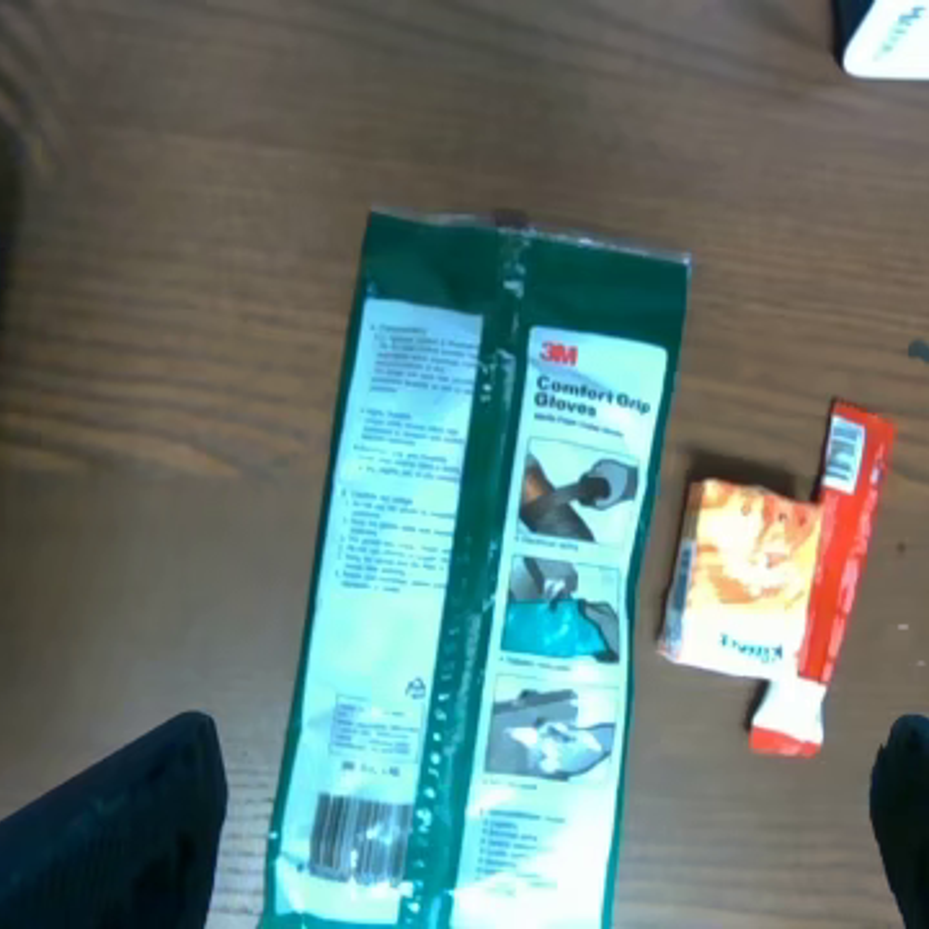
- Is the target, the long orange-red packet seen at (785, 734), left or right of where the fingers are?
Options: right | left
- right
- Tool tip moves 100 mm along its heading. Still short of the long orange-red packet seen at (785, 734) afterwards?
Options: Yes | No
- Yes
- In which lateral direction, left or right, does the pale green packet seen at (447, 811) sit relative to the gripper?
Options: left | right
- left
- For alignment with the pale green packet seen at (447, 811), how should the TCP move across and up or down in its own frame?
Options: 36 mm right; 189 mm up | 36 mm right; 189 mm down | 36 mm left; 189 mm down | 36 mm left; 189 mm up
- 36 mm left; 189 mm down
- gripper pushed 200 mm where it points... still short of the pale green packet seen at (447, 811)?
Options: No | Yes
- No
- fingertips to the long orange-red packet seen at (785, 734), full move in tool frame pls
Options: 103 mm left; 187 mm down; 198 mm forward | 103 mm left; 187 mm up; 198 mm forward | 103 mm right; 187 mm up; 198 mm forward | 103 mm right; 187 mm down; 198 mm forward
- 103 mm right; 187 mm down; 198 mm forward
